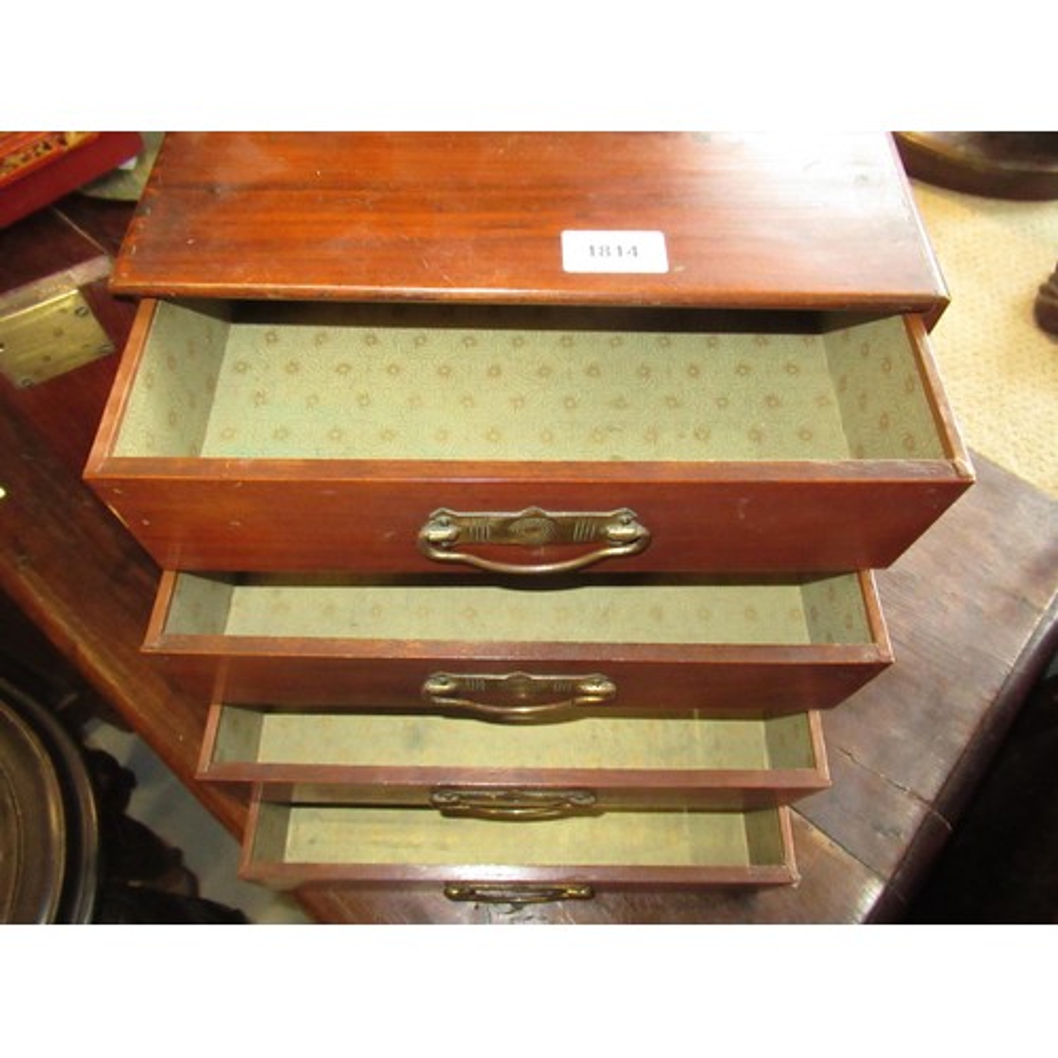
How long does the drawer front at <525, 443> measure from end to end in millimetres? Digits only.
309
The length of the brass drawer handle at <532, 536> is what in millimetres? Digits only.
76
